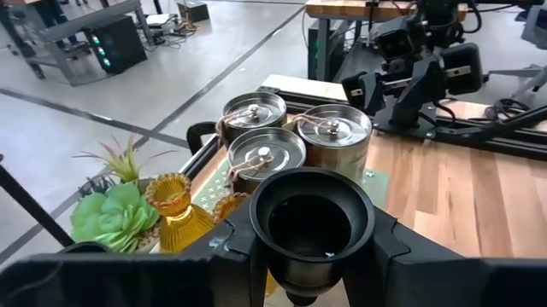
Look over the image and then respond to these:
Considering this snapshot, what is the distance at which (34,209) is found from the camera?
14.3cm

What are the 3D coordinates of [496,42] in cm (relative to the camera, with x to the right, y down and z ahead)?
(227.0, -117.0, 281.3)

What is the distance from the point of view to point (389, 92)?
438mm

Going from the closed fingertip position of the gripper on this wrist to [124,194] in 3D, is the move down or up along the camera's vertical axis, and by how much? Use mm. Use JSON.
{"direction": "down", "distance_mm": 27}

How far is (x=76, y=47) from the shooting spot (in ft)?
9.346

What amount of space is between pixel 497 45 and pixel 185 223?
3613 millimetres

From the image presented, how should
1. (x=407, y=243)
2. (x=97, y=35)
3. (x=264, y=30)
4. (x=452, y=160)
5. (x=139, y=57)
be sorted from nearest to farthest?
(x=407, y=243) → (x=452, y=160) → (x=97, y=35) → (x=139, y=57) → (x=264, y=30)

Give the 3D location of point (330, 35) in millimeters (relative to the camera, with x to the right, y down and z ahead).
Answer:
(343, -750, 1714)

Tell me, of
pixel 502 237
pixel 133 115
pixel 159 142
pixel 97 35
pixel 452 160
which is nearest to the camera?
pixel 502 237

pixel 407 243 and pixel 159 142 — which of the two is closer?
pixel 407 243

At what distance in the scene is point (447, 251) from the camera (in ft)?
0.196

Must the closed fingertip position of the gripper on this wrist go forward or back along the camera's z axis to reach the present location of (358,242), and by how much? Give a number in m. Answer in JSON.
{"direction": "back", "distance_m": 0.038}

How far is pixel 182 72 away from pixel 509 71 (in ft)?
10.029

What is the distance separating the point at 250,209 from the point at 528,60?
3428mm

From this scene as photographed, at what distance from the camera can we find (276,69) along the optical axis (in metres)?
2.843

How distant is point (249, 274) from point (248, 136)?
0.229m

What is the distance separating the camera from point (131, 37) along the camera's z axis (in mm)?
3047

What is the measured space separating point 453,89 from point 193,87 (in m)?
2.588

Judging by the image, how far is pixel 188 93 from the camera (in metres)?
2.607

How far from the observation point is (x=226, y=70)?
2.918 m

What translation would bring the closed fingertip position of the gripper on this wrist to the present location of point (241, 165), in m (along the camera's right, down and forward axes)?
(-0.041, -0.011, 0.144)

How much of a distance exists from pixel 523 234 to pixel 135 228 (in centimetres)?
55.2

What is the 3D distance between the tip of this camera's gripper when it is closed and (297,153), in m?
0.155

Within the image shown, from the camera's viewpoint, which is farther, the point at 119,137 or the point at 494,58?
the point at 494,58

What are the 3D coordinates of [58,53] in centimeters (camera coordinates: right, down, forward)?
(-210.7, -100.0, 266.3)

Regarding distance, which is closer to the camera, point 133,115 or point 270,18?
point 133,115

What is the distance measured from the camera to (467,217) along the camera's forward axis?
450mm
